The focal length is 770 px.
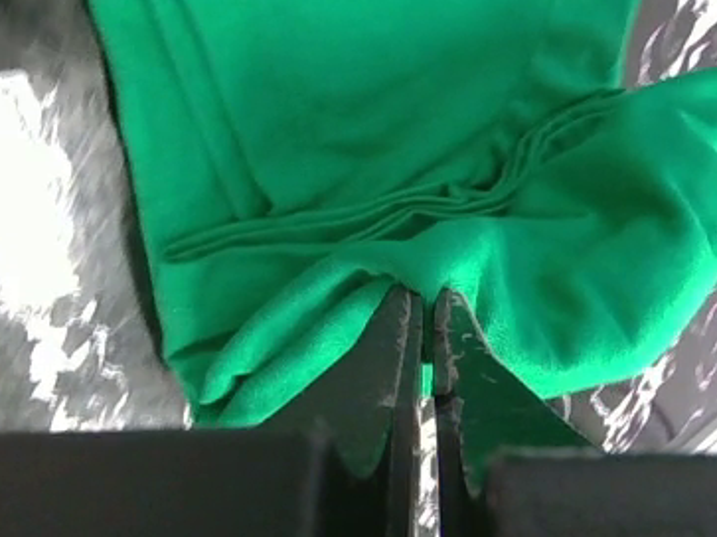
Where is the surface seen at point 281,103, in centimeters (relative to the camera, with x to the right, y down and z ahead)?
(-2.2, -4.8, 22.6)

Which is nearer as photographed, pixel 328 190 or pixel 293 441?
pixel 293 441

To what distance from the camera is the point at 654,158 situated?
22.0 cm

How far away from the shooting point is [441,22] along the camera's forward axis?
24.2 centimetres

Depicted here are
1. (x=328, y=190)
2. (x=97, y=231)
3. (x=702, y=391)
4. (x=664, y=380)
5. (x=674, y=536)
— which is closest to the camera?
(x=674, y=536)

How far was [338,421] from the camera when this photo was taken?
0.08 m

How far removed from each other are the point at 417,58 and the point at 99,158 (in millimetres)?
101

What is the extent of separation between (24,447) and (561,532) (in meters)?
0.02

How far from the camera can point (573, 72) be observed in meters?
0.27

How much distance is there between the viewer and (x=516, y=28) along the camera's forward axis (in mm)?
258

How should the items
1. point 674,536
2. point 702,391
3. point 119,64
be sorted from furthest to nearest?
point 702,391 > point 119,64 > point 674,536

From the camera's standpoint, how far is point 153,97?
204 millimetres

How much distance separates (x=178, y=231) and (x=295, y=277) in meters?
0.04

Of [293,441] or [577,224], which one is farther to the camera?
[577,224]

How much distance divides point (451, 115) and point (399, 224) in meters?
0.04

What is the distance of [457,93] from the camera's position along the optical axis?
0.832 feet

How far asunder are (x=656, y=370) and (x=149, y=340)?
363 millimetres

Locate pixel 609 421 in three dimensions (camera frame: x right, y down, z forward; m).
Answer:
(0.159, 0.097, 0.485)

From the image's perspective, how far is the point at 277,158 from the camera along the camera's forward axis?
0.23 m

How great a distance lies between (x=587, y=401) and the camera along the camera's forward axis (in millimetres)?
451

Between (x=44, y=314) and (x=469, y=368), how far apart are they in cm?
15.6

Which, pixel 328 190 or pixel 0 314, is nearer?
pixel 0 314

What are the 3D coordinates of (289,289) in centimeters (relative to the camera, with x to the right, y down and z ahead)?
(-1.9, 0.5, 21.6)
